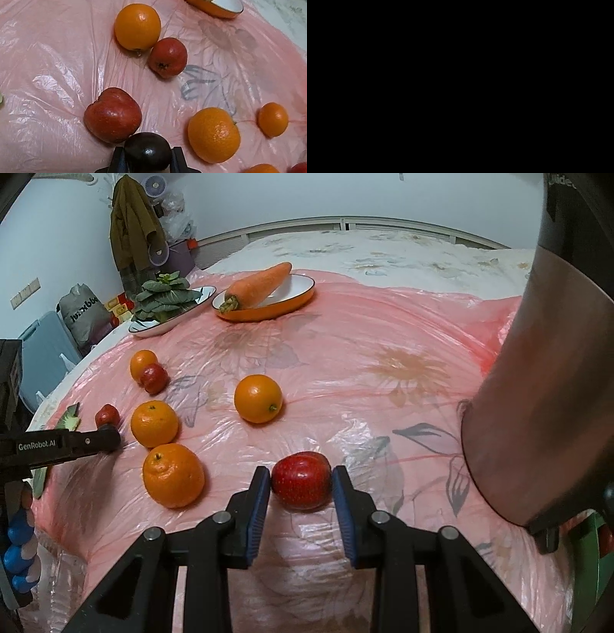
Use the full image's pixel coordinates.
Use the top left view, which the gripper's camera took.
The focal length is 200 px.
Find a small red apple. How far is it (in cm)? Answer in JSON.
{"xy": [167, 57], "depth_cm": 15.4}
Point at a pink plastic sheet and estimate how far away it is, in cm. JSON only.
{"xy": [41, 38], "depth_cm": 12.7}
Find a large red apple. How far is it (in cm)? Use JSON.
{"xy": [112, 115], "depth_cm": 11.0}
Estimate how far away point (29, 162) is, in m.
0.09
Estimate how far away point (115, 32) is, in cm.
15.3
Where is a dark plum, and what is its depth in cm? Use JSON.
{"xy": [148, 154], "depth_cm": 10.7}
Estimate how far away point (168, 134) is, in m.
0.14
